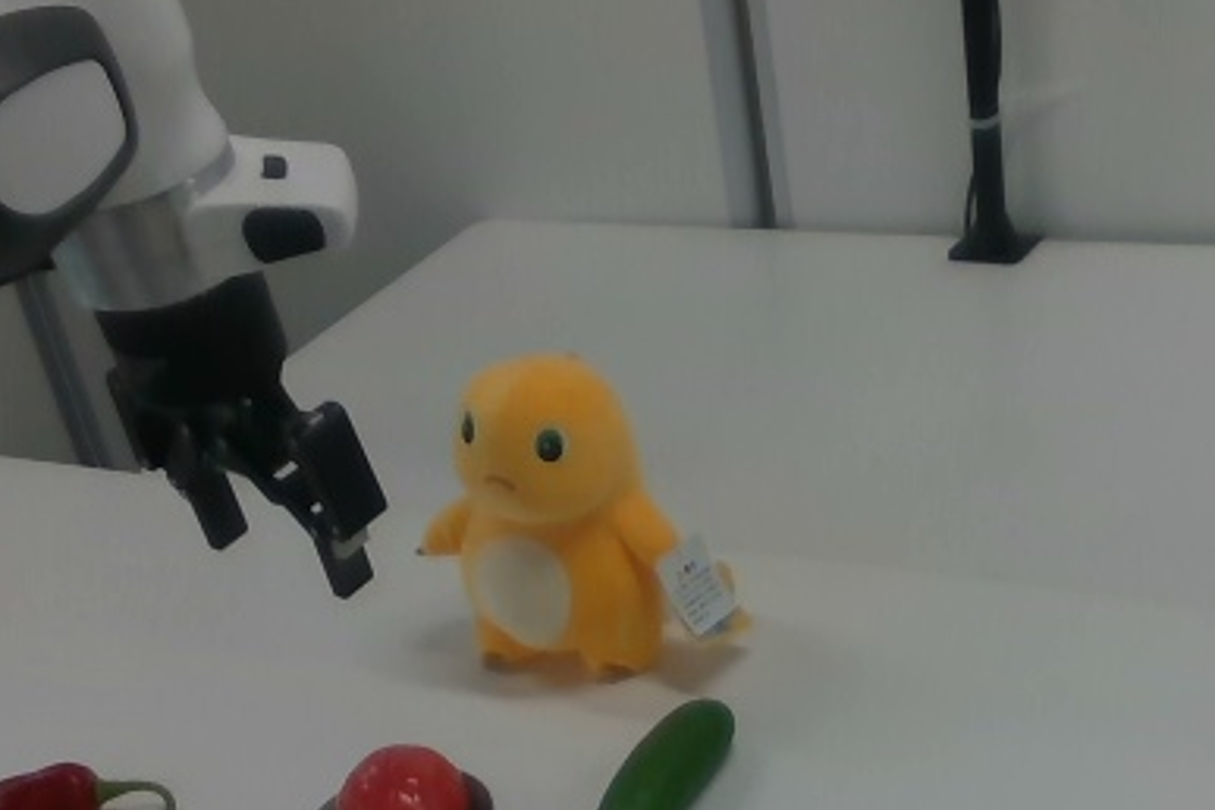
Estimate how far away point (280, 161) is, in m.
0.821
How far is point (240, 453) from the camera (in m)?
0.870
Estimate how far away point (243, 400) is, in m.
0.853
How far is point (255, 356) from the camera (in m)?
0.844
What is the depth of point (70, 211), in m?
0.715
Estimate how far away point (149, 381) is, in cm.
83.8
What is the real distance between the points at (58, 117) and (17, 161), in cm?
2.5
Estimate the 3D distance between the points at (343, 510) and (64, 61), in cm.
23.6
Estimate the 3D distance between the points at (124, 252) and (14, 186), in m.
0.097
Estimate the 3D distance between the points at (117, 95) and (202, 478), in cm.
25.5
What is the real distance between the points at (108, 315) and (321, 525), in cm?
13.1
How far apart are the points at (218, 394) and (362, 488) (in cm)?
7.7
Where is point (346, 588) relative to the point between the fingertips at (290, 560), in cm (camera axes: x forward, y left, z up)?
-3.3, -3.5, -1.5
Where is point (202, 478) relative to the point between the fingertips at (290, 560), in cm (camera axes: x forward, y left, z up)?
-0.2, 4.3, 4.0
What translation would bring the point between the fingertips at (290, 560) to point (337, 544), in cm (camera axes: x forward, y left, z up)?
-5.5, -3.4, 0.5
